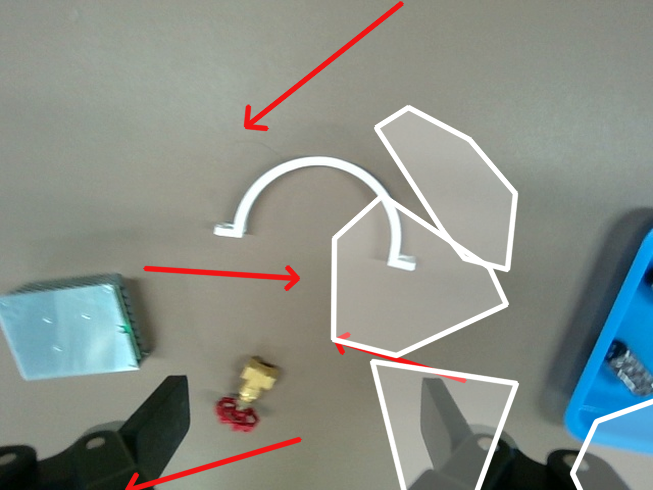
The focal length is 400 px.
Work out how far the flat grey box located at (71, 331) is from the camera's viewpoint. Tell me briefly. 15.9 inches or so.
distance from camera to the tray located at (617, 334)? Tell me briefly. It's roughly 16.8 inches from the lens.
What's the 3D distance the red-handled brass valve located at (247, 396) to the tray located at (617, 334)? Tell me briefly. Straight line: 16.2 inches.
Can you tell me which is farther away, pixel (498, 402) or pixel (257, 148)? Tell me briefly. Pixel (498, 402) sits farther back.
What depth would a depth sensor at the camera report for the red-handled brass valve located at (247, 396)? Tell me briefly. It's about 17.1 inches away.
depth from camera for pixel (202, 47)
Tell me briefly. Pixel (202, 47) sits about 14.1 inches away.
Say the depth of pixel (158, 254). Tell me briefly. Pixel (158, 254) sits about 16.4 inches away.
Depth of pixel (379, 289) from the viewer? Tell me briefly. It's 16.6 inches away.
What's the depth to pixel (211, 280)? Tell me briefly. About 16.7 inches from the camera.
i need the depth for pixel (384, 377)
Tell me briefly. The camera is 17.8 inches from pixel (384, 377).
